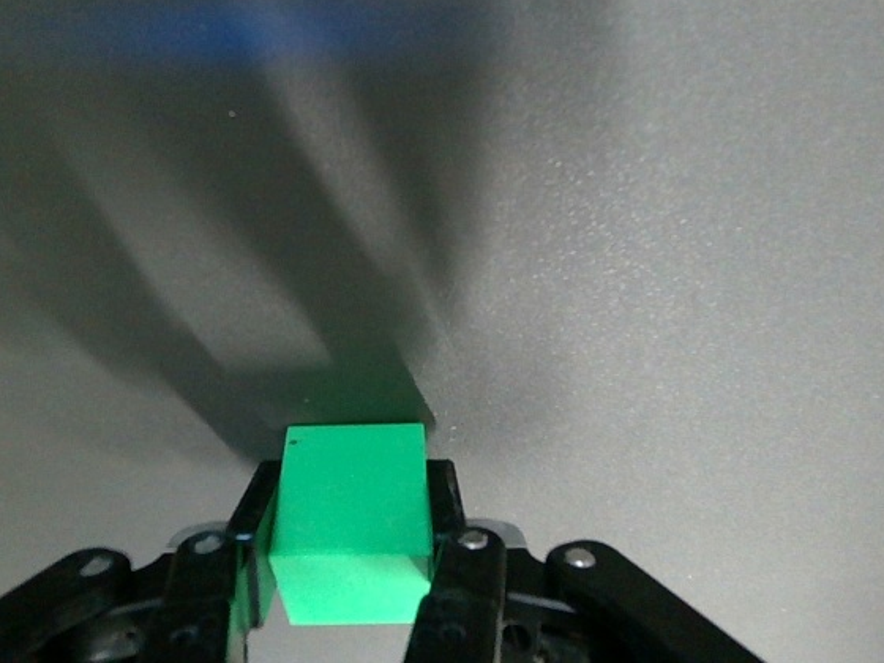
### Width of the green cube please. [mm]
34 millimeters

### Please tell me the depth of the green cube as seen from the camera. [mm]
128 millimeters

